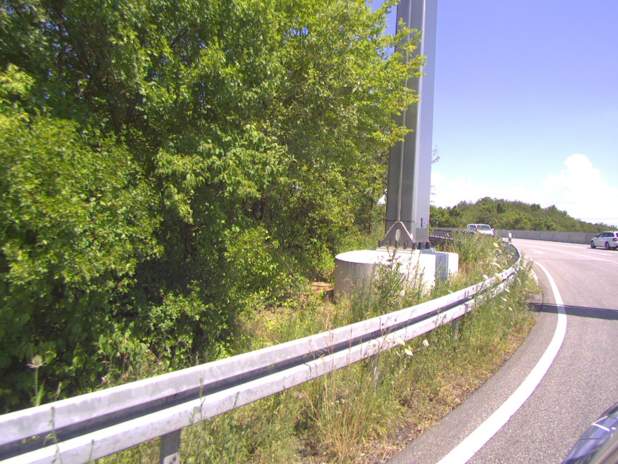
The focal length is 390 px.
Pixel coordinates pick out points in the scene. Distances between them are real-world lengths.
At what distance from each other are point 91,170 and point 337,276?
5528 millimetres

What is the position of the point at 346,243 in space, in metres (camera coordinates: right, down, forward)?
(1.45, 0.42, 15.37)

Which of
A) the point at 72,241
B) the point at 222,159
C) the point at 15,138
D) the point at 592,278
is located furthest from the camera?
the point at 592,278

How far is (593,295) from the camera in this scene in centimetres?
972

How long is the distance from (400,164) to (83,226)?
24.5 feet

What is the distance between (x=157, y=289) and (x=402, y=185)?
20.0ft

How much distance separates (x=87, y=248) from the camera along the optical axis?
3077mm

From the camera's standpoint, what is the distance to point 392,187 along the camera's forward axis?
933 cm

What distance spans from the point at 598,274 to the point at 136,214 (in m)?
15.7

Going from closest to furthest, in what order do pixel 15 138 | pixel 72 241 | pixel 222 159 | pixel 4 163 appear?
1. pixel 4 163
2. pixel 15 138
3. pixel 72 241
4. pixel 222 159

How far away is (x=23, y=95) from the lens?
3.16 metres

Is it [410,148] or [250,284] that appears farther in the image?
[410,148]

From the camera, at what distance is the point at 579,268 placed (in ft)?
51.1

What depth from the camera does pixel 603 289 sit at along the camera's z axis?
34.5 feet

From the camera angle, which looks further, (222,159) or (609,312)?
(609,312)

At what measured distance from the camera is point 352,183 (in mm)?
15309

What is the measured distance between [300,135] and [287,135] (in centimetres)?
21

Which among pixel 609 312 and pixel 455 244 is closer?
pixel 609 312

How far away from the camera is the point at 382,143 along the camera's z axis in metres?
6.75

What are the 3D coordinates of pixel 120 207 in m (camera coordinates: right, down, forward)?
(-1.76, -0.22, 3.57)

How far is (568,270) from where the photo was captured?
48.0ft

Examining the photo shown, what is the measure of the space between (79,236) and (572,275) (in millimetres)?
14887

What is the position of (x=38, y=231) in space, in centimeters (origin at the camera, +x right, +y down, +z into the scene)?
(-183, 0, 257)
